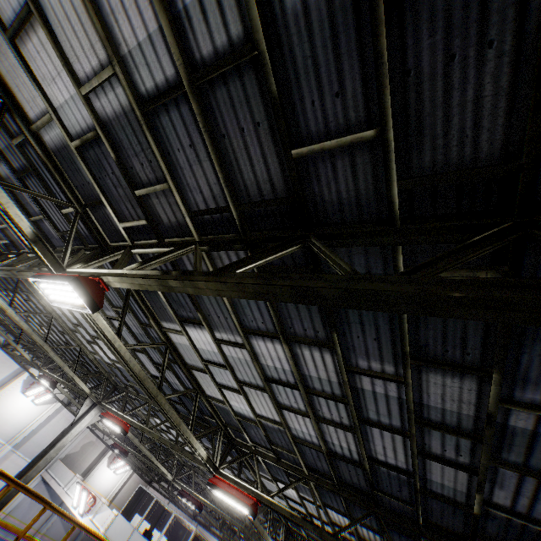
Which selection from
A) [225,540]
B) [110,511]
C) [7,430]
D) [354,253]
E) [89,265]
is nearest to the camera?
[354,253]

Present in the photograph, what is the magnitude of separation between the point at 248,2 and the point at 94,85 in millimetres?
2458

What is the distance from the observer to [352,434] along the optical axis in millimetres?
5465

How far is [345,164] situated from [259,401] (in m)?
6.00

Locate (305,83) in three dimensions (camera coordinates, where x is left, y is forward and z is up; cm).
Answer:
(-32, 243, 168)

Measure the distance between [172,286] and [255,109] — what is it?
7.01 ft

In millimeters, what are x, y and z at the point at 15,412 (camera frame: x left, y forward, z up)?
(20522, 21781, -11469)

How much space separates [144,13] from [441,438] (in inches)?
266

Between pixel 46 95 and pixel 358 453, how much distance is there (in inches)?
340

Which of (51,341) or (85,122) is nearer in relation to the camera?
(85,122)

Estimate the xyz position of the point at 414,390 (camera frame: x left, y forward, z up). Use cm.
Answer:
(-210, 394, -174)

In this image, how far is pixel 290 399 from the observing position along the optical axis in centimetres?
590

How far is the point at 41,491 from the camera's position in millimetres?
23281

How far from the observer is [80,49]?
3379mm

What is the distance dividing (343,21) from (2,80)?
219 inches

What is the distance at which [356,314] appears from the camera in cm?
367

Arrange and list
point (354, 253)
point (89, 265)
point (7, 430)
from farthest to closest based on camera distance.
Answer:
point (7, 430) > point (89, 265) > point (354, 253)

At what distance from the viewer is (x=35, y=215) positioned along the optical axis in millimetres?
6855

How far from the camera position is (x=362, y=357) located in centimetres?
409

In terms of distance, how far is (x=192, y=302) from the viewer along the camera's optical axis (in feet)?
17.8

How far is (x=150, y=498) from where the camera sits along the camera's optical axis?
1200 inches

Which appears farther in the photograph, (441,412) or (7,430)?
(7,430)

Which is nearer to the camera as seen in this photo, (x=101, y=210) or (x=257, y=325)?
(x=257, y=325)
